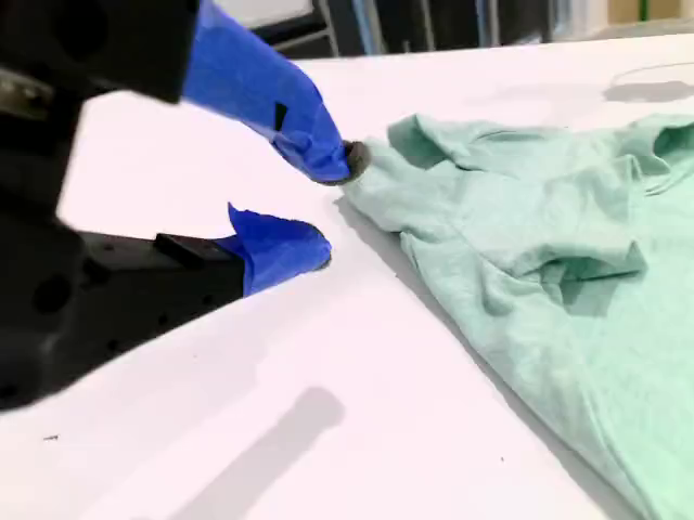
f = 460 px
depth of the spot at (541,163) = 23.1 centimetres
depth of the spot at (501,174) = 20.8 centimetres
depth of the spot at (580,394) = 10.4 centimetres
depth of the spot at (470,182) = 20.2 centimetres
